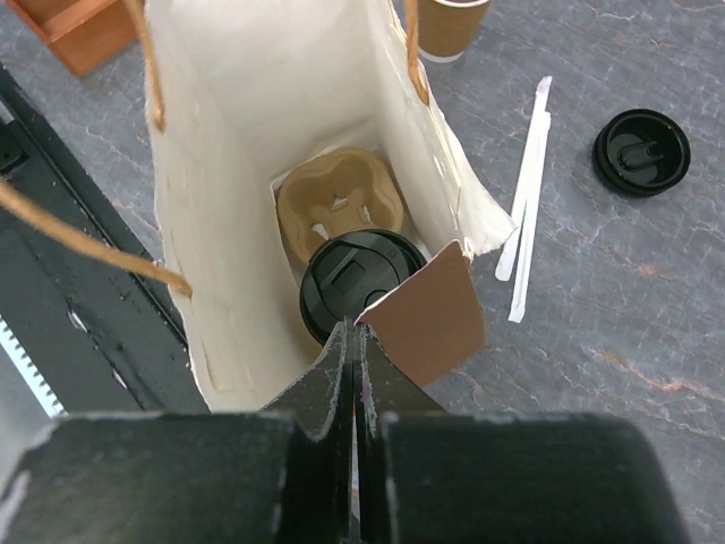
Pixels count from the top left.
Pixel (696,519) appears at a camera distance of 38.7 cm.
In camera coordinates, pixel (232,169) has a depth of 29.0 cm.
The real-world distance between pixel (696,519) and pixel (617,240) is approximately 26.0 cm.
